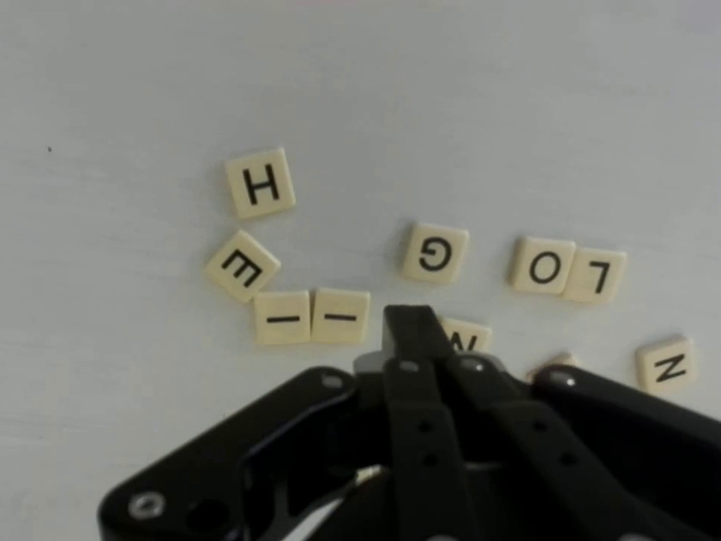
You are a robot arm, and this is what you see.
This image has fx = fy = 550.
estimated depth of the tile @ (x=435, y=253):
185 mm
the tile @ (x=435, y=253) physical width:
20 mm
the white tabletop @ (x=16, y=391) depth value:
194 mm
